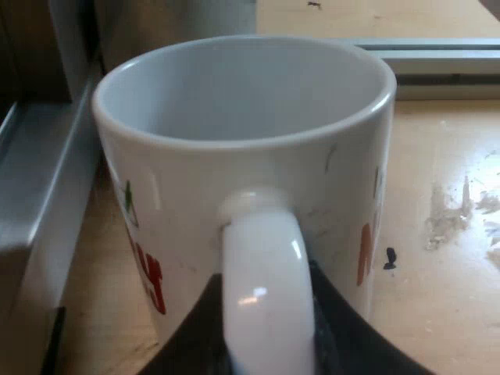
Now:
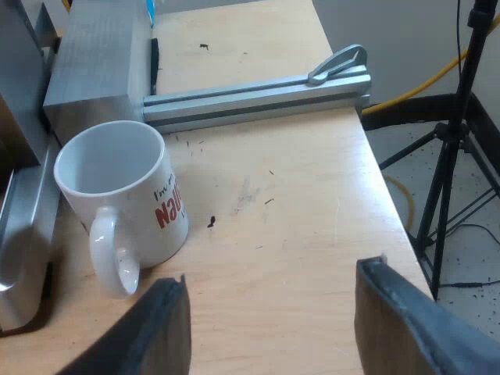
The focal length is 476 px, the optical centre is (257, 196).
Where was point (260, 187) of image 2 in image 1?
[466, 204]
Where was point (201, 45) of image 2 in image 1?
[309, 3]
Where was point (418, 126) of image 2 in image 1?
hidden
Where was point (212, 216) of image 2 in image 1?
[389, 249]
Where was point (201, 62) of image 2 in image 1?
[312, 21]
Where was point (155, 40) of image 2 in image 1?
out of view
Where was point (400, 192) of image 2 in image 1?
hidden
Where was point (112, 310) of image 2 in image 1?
out of view
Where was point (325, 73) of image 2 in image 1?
out of view
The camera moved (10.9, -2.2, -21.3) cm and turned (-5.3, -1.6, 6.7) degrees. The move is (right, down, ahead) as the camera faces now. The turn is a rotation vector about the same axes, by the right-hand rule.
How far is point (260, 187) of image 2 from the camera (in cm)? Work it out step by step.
Match in image 1: (466, 204)
Lens distortion: small
Corrected for the turn = (466, 204) rotated by (5.3, 1.6, -6.7) degrees = (480, 134)
Parallax in x = 480 - 260 = 220 px
Pixels from centre = 480 - 257 = 223 px
Depth = (focal length × move right - pixels from centre × move ahead) / parallax = (476 × 10.9 - 223 × (-21.3)) / 220 = (5188.4 - (-4749.9)) / 220 = 9938.3 / 220 = 45.2 cm
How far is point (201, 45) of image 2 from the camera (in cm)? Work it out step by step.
Match in image 1: (309, 3)
Lens distortion: small
Corrected for the turn = (309, 3) rotated by (5.3, 1.6, -6.7) degrees = (298, -57)
Parallax in y = -57 - 45 = -102 px
Pixels from centre = -57 - 196 = -253 px
Depth = (focal length × move down - pixels from centre × move ahead) / parallax = (476 × (-2.2) - (-253) × (-21.3)) / (-102) = (-1047.2 - 5388.9) / (-102) = -6436.1 / (-102) = 63.1 cm
